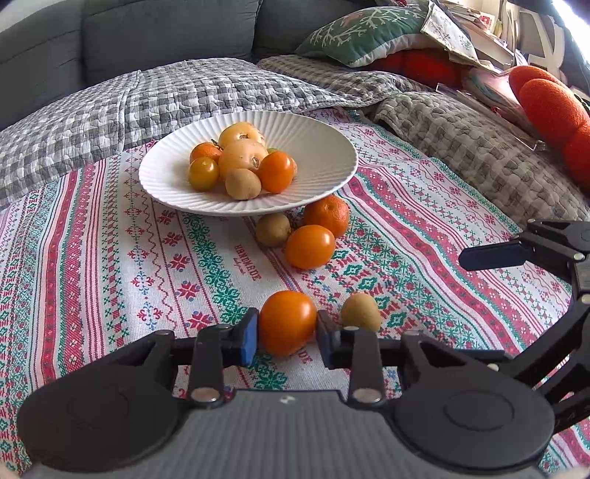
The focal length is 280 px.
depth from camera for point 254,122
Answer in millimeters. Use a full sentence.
Relative to the camera, point 254,122 sits at a depth of 319 millimeters.
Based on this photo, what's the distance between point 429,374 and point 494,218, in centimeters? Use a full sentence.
Measured point to point, point 429,374 and point 494,218 are 29.0 centimeters apart.
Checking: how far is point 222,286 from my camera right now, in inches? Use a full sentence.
From where the picture was taken, point 222,286 is about 7.6 inches away.
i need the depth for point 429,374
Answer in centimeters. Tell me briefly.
The camera sees point 429,374 at a depth of 6.3 centimeters.
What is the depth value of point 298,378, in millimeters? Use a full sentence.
Seen from the camera, point 298,378 lies at a depth of 148 millimeters.
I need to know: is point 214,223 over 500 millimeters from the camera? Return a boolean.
False
